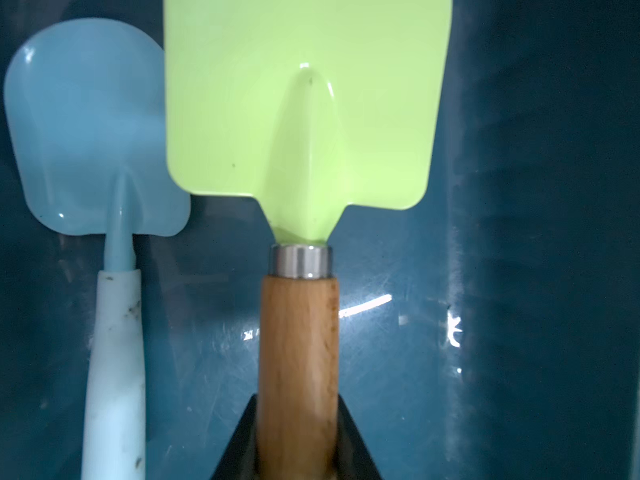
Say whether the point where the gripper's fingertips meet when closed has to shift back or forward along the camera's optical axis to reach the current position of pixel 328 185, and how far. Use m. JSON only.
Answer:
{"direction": "back", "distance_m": 0.025}

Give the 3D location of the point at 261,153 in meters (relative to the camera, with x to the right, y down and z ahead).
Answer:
(-0.016, -0.021, 0.068)

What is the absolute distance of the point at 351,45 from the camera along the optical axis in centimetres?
6.6

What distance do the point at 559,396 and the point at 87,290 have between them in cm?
22.8

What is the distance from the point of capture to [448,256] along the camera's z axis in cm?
15.9

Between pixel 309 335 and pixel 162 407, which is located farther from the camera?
pixel 162 407

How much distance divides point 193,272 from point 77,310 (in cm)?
5.5

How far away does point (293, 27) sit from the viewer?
0.063 m

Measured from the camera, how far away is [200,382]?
0.148m

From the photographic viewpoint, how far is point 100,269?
12.3 cm

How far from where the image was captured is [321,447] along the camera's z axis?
67 millimetres

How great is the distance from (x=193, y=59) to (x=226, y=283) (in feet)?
0.334

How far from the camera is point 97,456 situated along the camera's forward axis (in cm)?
10.7

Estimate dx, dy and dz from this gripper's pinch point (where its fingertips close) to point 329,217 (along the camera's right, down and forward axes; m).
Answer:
(0.009, -0.054, -0.024)

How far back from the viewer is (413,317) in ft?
0.537

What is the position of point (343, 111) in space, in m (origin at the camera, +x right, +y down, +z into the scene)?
(0.006, -0.031, 0.069)

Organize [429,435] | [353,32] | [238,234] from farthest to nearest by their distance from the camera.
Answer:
[429,435] > [238,234] > [353,32]

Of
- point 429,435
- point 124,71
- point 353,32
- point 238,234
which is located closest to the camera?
point 353,32

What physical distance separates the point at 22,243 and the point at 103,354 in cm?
5.5

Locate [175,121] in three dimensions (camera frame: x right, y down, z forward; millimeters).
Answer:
(-36, -27, 63)

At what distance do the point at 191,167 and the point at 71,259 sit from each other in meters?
0.102

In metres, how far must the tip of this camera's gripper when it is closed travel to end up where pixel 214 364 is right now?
0.075

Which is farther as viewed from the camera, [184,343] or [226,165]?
[184,343]

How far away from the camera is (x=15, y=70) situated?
0.089m

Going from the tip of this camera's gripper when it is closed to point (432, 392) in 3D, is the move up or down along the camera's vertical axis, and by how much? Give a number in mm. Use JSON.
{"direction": "down", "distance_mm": 42}

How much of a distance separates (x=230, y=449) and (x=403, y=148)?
8.5 centimetres

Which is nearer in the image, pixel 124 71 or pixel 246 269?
pixel 124 71
